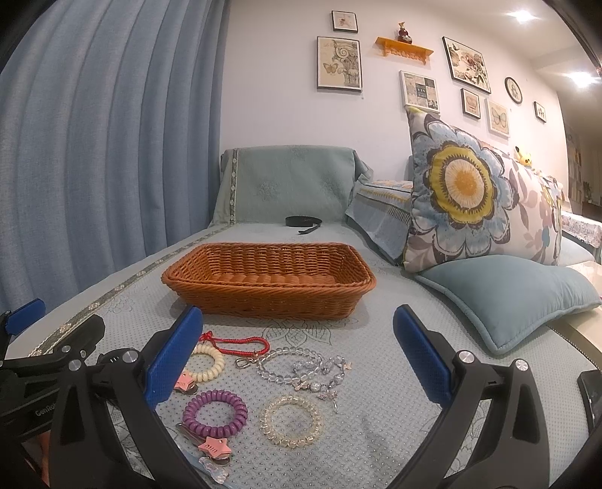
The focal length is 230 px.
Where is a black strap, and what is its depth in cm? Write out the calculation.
Location: (293, 221)
Endpoints: (286, 225), (320, 225)
Size in pixels = 320 - 286 = 34 px
Actual size ≈ 16.9 cm
Distance from the camera = focal length * actual size / size in pixels = 230 * 16.9 / 34 = 114.3 cm
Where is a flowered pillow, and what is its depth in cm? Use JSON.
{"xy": [477, 202], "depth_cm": 37.0}
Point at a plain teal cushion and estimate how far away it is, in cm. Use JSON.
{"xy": [484, 284], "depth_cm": 28.9}
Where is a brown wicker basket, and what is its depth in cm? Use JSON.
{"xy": [256, 267], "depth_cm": 43.3}
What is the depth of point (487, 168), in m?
0.36
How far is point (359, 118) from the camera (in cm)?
130.8
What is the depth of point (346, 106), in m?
1.29
